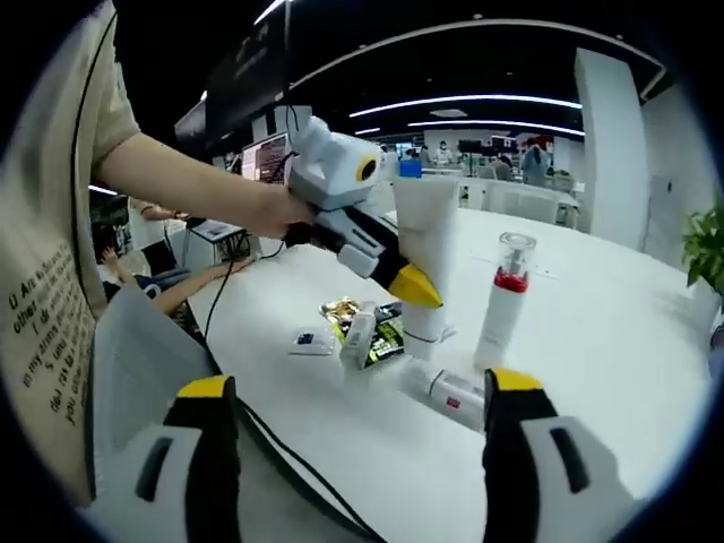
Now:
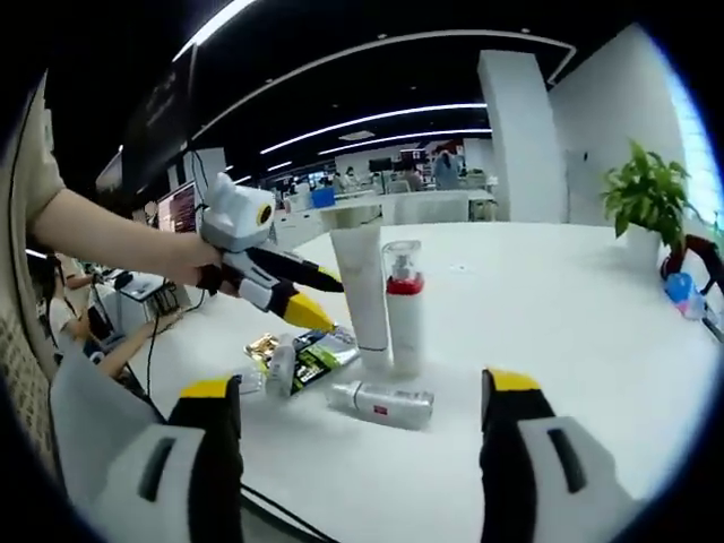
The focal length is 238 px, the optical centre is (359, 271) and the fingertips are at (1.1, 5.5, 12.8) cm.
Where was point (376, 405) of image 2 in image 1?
[450, 397]
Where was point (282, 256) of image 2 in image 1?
[375, 220]
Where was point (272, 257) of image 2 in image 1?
[369, 220]
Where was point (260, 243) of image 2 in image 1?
[359, 202]
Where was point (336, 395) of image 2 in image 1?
[413, 378]
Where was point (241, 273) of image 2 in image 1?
[341, 236]
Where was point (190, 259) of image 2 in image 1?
[276, 214]
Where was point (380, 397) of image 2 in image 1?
[457, 390]
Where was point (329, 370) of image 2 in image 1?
[408, 349]
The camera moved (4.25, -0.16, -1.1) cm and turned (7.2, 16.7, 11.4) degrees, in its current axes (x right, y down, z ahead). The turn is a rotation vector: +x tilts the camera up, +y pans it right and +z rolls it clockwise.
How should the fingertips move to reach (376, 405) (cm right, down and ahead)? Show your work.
In image 1: (450, 397)
Lens distortion: too large to triangulate
Estimated depth ≈ 22.2 cm
Right of the camera ≈ 1.8 cm
Down from the camera ≈ 14.2 cm
Offset = (right, down, depth) - fingertips = (1.8, 14.2, 22.2) - (1.1, 5.5, 12.8) = (0.7, 8.7, 9.4) cm
Between the fingers? no
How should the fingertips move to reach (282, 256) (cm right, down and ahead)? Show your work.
In image 1: (375, 220)
Lens distortion: too large to triangulate
Estimated depth ≈ 27.9 cm
Right of the camera ≈ -9.4 cm
Down from the camera ≈ -1.8 cm
Offset = (right, down, depth) - fingertips = (-9.4, -1.8, 27.9) - (1.1, 5.5, 12.8) = (-10.5, -7.3, 15.1) cm
Between the fingers? no
